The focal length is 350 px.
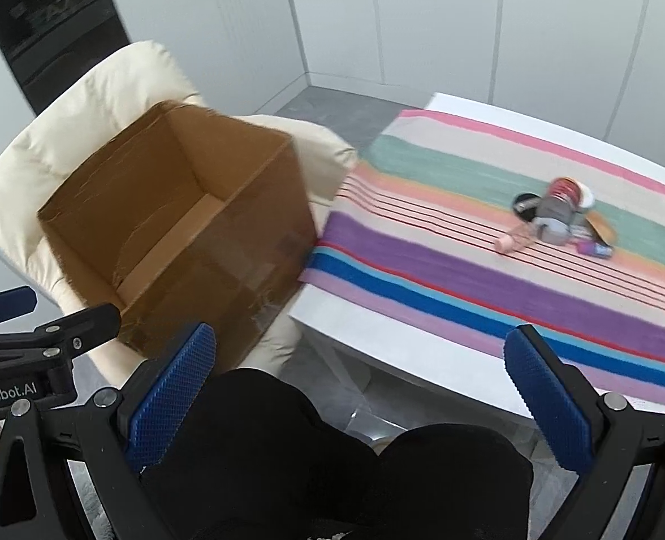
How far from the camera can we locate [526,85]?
951 millimetres

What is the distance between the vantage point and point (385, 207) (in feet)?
1.650

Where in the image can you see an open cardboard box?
(198, 219)

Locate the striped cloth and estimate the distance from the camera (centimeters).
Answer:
(469, 236), 45.3 centimeters

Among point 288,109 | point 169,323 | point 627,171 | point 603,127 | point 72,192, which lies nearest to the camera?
point 169,323

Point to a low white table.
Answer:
(384, 321)

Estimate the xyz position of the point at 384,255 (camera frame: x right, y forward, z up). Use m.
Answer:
(0.069, 0.461, 0.019)

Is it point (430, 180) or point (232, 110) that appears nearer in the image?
point (430, 180)

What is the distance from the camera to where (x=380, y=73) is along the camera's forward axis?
1288 millimetres

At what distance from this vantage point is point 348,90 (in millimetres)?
1472

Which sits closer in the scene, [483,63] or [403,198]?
[403,198]

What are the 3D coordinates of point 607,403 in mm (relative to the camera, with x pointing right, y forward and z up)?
(68, 63, -37)

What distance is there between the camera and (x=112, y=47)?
156.4 cm

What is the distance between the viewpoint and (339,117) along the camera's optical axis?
137.7 centimetres

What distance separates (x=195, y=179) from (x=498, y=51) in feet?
3.432

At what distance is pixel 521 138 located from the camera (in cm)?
53.5

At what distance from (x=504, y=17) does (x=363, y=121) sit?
715 millimetres

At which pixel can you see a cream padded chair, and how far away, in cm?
(90, 123), 50.6 cm

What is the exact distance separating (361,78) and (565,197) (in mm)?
1257

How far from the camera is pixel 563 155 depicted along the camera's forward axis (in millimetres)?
497

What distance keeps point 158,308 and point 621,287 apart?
22.22 inches
